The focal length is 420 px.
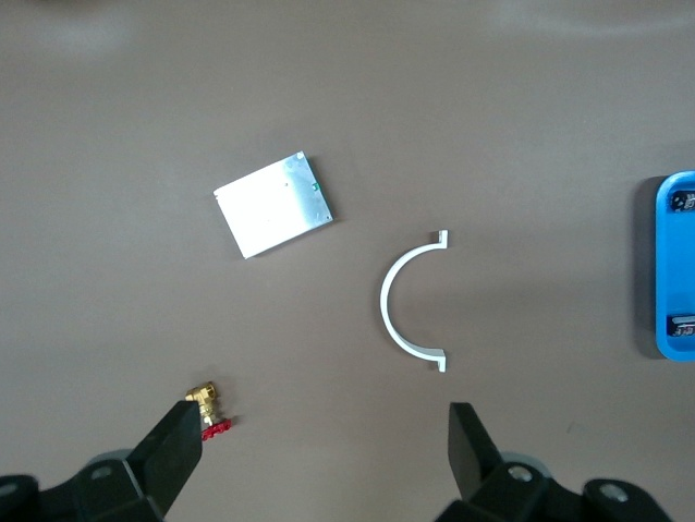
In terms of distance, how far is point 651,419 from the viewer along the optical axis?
62.1 cm

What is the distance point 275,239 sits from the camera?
0.564 metres

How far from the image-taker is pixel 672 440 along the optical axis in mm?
624

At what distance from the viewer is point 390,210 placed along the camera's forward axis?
0.597m

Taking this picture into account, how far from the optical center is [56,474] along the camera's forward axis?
0.637 metres

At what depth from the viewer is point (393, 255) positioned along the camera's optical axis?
0.602 metres

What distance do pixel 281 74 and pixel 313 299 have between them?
314 millimetres

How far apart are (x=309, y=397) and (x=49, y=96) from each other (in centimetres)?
55.9

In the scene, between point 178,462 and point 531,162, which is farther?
point 531,162

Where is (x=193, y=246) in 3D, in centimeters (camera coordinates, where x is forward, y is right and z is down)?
(60.3, -22.0, -2.0)

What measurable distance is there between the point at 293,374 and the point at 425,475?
0.254 m

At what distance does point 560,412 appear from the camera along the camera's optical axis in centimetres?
62.1

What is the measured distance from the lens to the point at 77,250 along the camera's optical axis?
0.604m

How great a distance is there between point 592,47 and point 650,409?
0.530 m

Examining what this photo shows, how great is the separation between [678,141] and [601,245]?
0.176 metres

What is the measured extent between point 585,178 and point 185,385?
0.650m

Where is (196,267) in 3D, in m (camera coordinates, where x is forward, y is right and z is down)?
(0.606, -0.216, 0.010)

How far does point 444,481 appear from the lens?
0.633 meters

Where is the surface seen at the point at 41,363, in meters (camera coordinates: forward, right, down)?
(0.621, -0.452, 0.152)

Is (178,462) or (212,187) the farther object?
(212,187)

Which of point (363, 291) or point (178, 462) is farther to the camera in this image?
point (363, 291)
